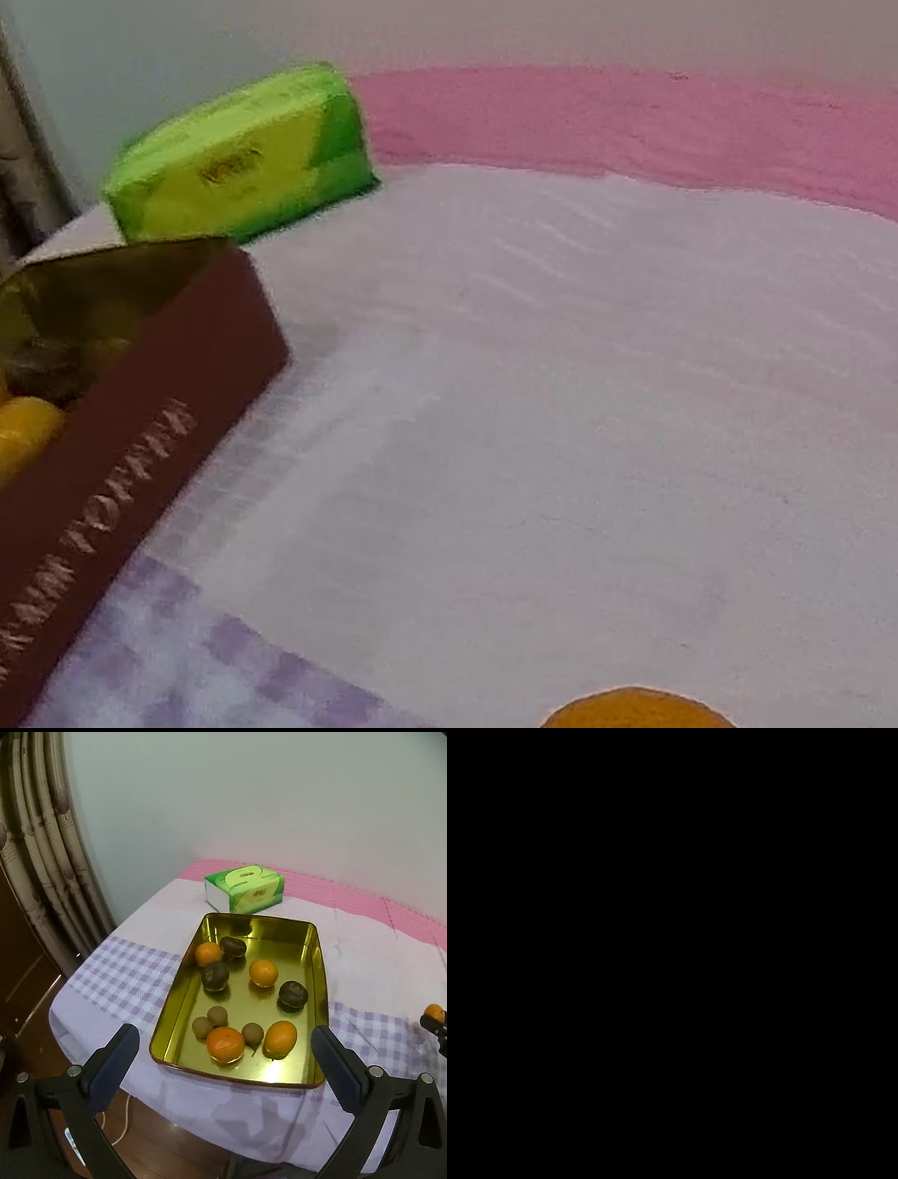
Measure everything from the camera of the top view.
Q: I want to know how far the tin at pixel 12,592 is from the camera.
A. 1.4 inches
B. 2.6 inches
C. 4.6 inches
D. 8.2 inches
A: D.
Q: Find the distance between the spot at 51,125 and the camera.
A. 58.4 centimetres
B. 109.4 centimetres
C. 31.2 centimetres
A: B.
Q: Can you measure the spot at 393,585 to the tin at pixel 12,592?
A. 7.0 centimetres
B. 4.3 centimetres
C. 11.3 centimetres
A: C.
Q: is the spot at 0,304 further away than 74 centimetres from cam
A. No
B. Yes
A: A.
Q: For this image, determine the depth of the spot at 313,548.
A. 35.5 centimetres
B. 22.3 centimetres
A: B.
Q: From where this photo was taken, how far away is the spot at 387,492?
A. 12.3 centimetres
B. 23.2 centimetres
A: B.
